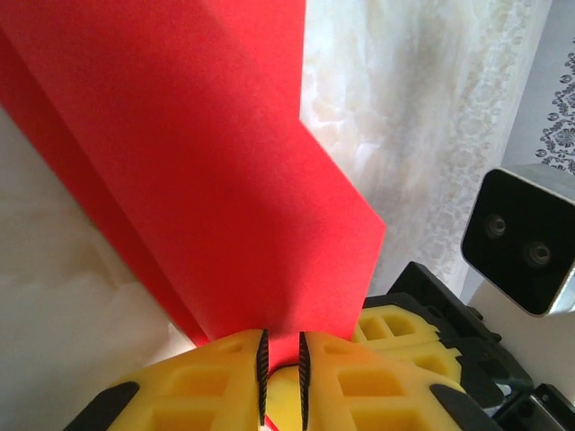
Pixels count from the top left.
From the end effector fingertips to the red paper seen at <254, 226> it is 3.6 centimeters.
